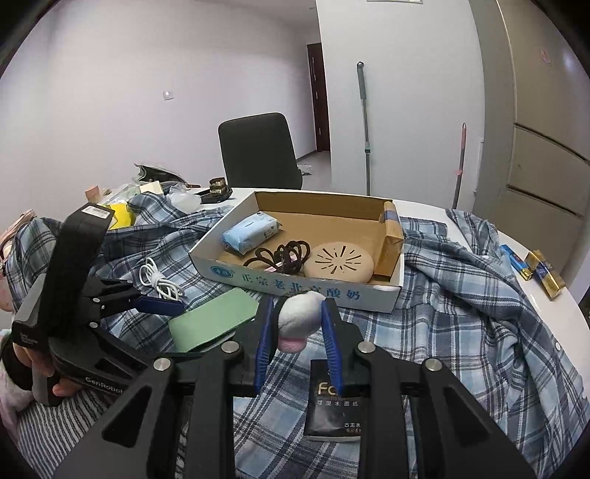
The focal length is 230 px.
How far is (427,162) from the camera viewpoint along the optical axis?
109.2cm

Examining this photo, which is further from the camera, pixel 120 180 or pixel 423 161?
pixel 120 180

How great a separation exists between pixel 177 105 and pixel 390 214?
2071 mm

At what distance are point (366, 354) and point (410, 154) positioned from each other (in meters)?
1.36

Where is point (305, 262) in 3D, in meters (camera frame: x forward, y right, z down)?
(0.259, 0.013, 0.019)

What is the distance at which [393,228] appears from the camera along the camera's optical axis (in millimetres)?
225

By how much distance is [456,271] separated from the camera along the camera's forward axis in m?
0.20

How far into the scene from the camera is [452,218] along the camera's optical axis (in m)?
0.35

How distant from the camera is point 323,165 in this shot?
11.262 feet

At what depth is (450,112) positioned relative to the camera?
2.813 feet

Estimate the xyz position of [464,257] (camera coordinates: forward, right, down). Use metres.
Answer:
(0.217, 0.207, 0.014)

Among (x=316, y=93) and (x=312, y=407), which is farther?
(x=316, y=93)

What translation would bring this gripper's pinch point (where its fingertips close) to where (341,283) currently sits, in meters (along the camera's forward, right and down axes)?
(0.072, 0.042, -0.002)

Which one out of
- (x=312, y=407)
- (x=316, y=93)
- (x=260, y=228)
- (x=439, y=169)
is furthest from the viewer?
(x=316, y=93)

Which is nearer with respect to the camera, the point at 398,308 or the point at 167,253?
the point at 398,308

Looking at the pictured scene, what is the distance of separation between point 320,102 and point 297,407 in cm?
434.8

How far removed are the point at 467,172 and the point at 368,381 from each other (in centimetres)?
142.6

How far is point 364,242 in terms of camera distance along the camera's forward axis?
0.31 metres

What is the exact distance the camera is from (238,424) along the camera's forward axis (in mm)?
131

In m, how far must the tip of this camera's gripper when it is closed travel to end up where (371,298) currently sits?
0.10

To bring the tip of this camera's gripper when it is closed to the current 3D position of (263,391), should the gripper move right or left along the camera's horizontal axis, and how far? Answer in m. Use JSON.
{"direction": "left", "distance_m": 0.026}

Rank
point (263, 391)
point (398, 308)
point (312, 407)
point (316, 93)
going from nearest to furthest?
point (312, 407) → point (263, 391) → point (398, 308) → point (316, 93)

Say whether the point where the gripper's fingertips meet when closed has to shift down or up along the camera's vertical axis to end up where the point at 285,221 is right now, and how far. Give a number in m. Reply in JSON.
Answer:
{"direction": "up", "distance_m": 0.077}

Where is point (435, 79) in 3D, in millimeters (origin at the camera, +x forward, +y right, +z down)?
(791, 767, -902)

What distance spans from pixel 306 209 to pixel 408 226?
0.17 metres

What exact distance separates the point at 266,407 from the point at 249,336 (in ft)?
0.34

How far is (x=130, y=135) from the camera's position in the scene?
122.8 centimetres
